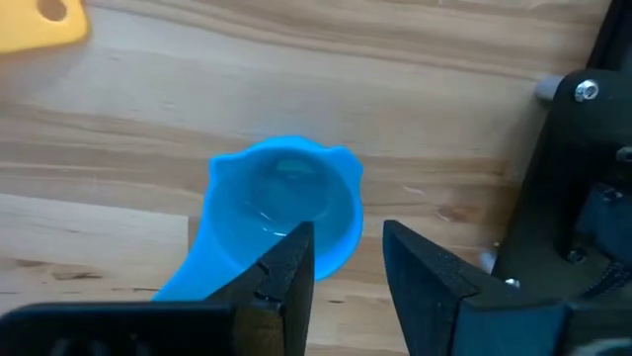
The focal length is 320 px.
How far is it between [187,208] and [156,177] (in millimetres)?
24

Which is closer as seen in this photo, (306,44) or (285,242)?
(285,242)

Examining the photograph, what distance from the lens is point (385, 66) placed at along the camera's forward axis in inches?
6.43

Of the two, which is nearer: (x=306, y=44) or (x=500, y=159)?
(x=306, y=44)

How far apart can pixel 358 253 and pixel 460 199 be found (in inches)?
2.73

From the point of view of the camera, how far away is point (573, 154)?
0.15 m

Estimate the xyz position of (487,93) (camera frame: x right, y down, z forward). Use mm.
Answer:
(87, -45, 168)

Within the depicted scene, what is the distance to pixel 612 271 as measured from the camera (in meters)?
0.17

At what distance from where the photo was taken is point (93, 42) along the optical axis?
0.16 metres

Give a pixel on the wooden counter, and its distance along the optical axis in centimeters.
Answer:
[295, 80], 16.5 centimeters

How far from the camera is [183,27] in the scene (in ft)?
0.51

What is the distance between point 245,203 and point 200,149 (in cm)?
3.9

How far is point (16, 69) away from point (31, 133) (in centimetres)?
3.3

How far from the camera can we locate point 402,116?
0.564 feet

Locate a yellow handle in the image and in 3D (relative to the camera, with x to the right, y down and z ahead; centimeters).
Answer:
[39, 23], at (-13.0, -7.1, 14.6)

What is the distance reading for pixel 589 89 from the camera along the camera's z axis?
0.462 ft

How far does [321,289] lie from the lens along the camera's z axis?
8.25 inches

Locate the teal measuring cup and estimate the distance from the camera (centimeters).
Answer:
(286, 202), 18.5 centimeters

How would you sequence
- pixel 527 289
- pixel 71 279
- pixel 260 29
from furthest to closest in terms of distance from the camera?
pixel 71 279 → pixel 527 289 → pixel 260 29

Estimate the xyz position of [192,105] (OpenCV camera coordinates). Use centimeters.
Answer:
(-6.9, -3.9, 16.9)
